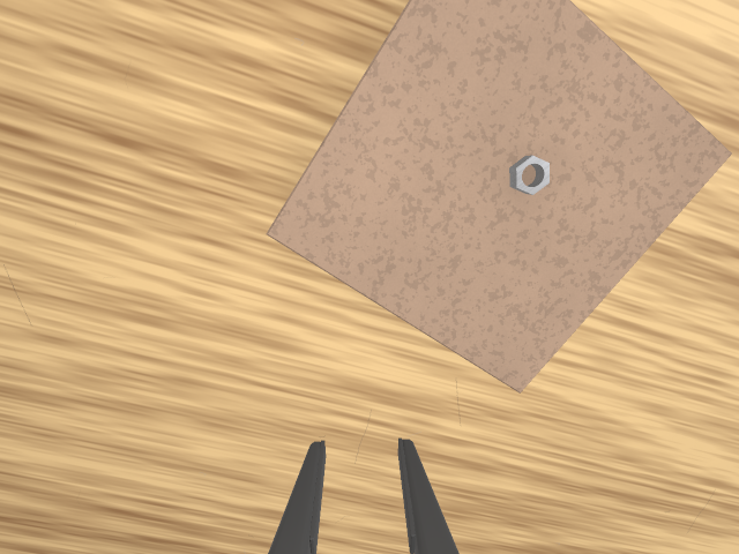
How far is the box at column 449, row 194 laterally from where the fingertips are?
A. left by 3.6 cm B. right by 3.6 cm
B. right by 3.6 cm
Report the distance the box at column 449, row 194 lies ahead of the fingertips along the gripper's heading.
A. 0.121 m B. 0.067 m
B. 0.067 m
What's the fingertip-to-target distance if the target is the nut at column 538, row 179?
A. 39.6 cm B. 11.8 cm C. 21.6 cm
B. 11.8 cm
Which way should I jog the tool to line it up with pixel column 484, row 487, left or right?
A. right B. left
A. right
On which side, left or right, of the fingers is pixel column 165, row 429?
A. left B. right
A. left
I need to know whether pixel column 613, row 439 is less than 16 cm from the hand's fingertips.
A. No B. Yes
A. No
